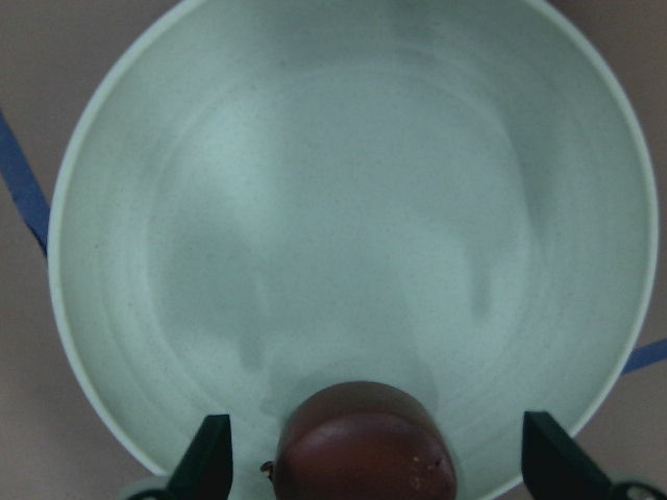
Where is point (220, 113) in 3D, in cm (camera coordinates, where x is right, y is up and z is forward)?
(-3.9, 4.5, 15.8)

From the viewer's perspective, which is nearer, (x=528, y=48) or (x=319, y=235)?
(x=528, y=48)

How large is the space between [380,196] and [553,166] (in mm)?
62

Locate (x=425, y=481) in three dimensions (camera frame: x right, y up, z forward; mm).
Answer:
(29, -76, 158)

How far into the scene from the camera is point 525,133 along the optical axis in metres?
0.169

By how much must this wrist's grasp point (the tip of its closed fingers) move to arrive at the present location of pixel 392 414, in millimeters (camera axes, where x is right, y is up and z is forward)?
(7, 2, 3)

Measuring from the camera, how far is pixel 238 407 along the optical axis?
18.4 cm

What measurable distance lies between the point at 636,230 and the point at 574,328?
0.141 ft

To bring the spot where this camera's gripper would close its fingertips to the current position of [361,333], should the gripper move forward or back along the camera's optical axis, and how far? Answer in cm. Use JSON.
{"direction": "forward", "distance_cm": 2.5}

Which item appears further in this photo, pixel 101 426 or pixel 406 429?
pixel 101 426

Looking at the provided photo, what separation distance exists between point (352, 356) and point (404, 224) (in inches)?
2.17

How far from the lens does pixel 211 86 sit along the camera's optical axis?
0.153 metres

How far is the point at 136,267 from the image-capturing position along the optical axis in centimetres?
16.5

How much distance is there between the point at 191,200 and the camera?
165 mm

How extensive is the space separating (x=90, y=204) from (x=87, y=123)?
26 millimetres

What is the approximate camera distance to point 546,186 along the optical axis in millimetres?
175

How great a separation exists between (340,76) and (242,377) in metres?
0.115

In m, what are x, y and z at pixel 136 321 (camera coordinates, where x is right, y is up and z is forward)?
(-0.070, -0.025, 0.168)

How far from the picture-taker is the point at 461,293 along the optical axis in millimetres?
186

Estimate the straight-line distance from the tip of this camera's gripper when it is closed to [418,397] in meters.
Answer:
0.039

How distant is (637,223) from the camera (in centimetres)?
16.5

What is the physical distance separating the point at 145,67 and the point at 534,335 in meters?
0.166

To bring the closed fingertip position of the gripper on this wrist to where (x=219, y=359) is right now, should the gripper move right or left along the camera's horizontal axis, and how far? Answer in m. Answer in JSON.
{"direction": "left", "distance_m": 0.056}

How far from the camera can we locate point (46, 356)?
7.01 inches
